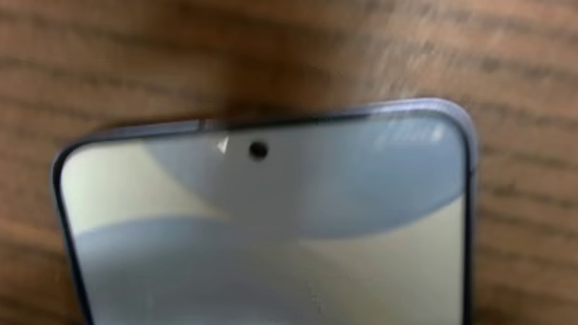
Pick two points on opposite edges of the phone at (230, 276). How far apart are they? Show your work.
True size: about 8.3 cm
Edge pixels: (73, 276), (470, 276)
Apparent size = 470 - 73 = 397 px
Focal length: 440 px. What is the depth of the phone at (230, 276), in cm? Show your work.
Distance = focal length * true size / apparent size = 440 * 8.3 / 397 = 9.2 cm
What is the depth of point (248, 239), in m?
0.090
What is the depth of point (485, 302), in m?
0.095
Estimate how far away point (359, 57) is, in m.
0.081
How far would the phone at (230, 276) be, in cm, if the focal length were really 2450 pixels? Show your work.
Distance = focal length * true size / apparent size = 2450 * 8.3 / 397 = 51.2 cm
